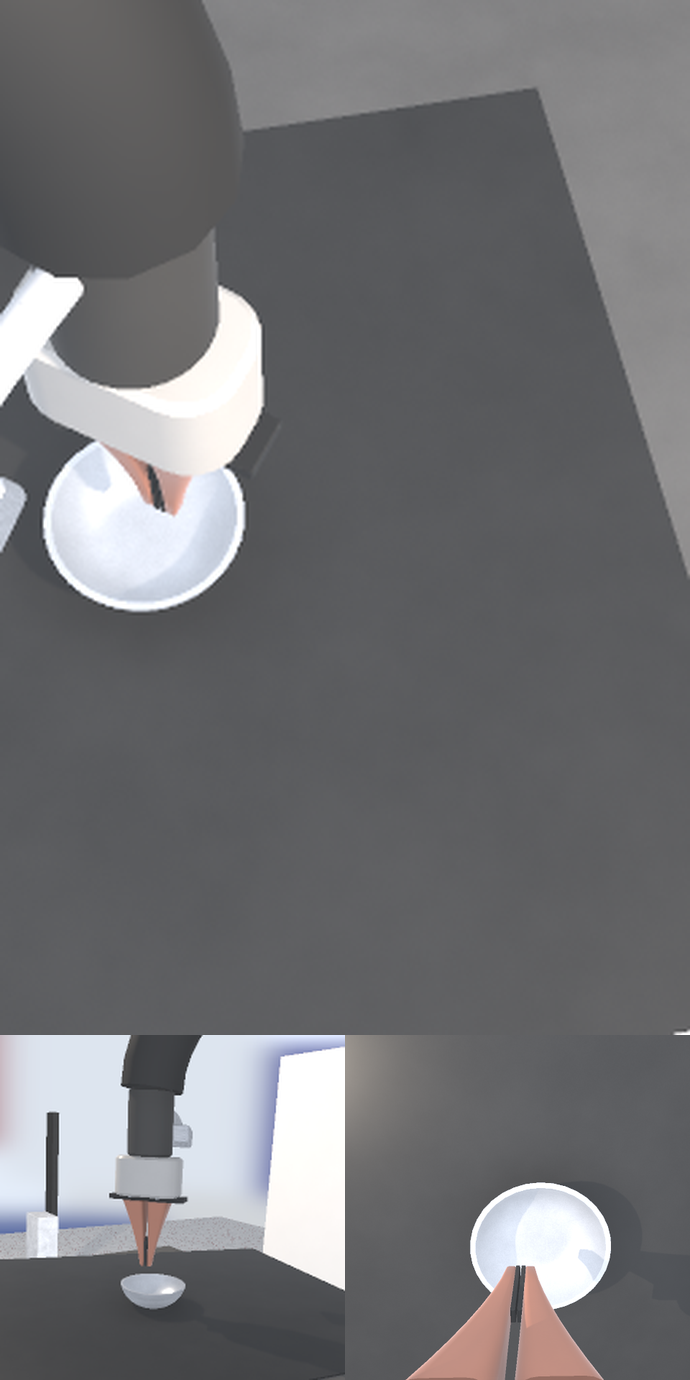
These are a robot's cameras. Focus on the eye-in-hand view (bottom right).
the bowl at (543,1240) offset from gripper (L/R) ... right 1.2 cm
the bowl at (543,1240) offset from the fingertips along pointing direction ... 4.4 cm
